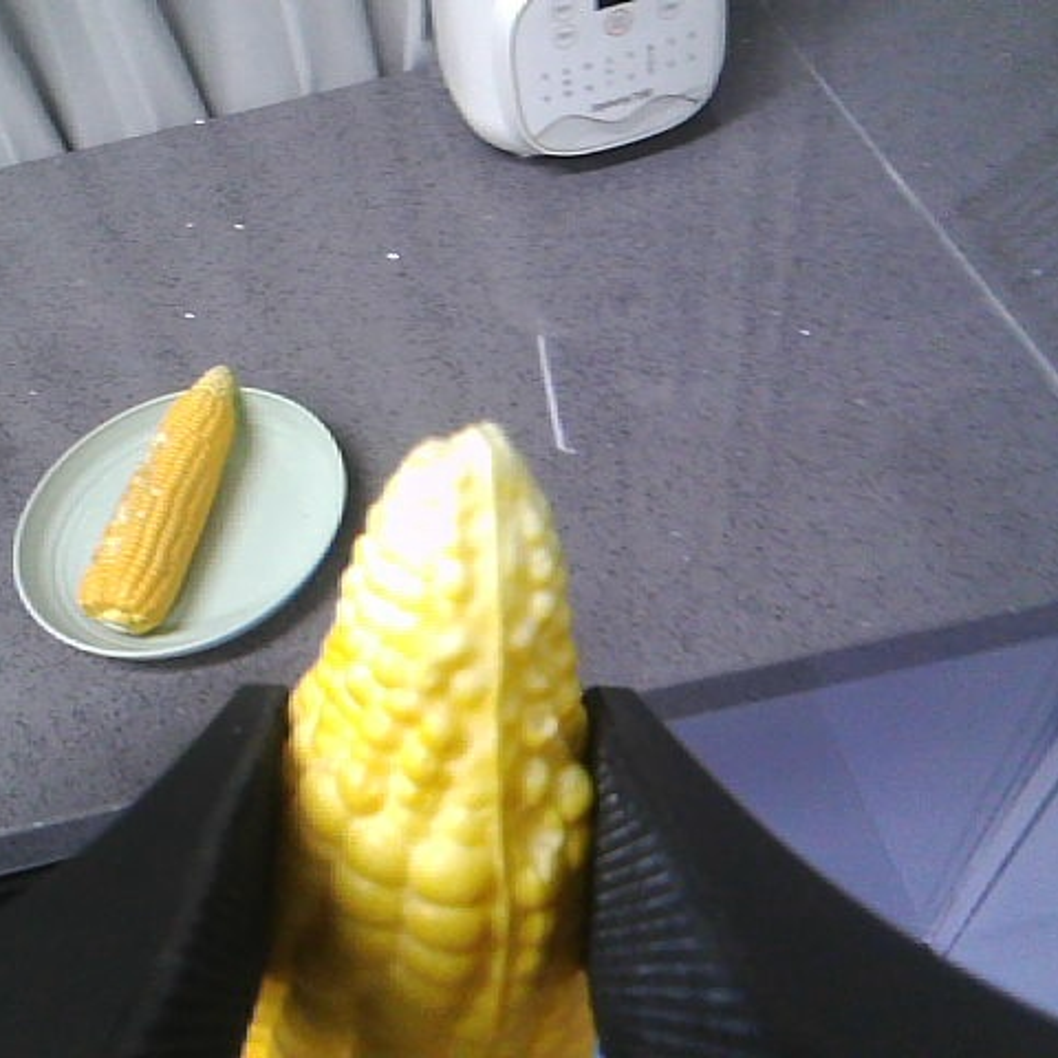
Prompt: To centre the corn @ (137, 571) in view, should the wrist camera pan left or right?
Response: left

Prompt: A speaker who always confuses left and right asks for 'the right one' of the white appliance @ (543, 76) and the corn @ (137, 571) in this picture. Which do they actually want, the corn @ (137, 571) or the white appliance @ (543, 76)?
Response: the corn

